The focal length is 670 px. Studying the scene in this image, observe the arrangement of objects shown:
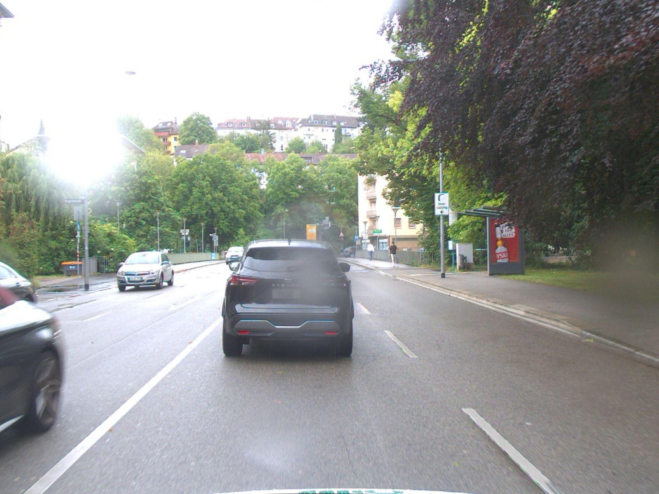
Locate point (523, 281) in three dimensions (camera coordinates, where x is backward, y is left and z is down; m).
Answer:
(-22.74, -6.60, 1.13)

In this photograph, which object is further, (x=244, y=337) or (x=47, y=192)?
(x=47, y=192)

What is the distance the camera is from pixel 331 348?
8.50 m

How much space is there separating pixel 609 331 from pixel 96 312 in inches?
476

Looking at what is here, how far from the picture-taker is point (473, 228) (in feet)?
114

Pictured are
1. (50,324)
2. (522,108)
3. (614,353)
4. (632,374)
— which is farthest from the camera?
(522,108)

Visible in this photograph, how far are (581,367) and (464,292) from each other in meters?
11.6

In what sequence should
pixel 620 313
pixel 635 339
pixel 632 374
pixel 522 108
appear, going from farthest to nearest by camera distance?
pixel 522 108, pixel 620 313, pixel 635 339, pixel 632 374

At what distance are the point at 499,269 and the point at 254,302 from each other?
2122 centimetres

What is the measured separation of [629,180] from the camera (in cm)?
1610

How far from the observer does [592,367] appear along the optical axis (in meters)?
8.55

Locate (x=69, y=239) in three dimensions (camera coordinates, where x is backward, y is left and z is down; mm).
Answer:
(-39901, 15721, -430)

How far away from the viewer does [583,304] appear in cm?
1469

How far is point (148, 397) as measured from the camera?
683 cm

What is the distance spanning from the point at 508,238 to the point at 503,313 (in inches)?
531

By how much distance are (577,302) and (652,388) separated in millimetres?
7953

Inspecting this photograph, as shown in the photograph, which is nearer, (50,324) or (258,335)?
(50,324)

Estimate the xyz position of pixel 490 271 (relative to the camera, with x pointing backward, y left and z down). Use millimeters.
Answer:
(-28057, -6771, 977)

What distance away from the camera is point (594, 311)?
43.3 ft

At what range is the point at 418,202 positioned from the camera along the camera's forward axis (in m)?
43.5

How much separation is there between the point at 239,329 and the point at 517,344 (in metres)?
4.59

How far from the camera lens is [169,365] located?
8526mm

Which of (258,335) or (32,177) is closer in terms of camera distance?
(258,335)
